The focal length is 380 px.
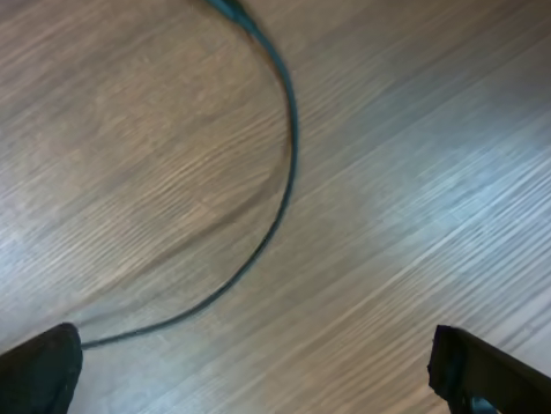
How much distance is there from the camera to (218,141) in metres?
0.228

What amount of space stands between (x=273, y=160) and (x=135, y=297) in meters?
0.125

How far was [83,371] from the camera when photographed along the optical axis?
0.788 ft

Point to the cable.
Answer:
(295, 135)

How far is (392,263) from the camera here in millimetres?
280

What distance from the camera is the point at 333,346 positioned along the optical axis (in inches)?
11.19

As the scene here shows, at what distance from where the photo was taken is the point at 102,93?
20.6cm

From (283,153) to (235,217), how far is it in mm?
52

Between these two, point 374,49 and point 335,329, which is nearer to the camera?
point 374,49

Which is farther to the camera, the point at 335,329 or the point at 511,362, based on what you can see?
the point at 335,329

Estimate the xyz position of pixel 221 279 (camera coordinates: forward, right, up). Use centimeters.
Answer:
(24.9, -3.6, -4.8)

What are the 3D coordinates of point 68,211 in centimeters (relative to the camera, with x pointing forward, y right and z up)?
(21.5, -12.2, -0.2)

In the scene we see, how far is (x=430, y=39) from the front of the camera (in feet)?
0.811

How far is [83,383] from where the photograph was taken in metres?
0.242

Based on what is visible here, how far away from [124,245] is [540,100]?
30.9cm

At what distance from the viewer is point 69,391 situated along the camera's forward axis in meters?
0.088

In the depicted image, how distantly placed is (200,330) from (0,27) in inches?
8.27

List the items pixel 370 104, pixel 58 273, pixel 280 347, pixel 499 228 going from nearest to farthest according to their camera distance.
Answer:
1. pixel 58 273
2. pixel 370 104
3. pixel 280 347
4. pixel 499 228
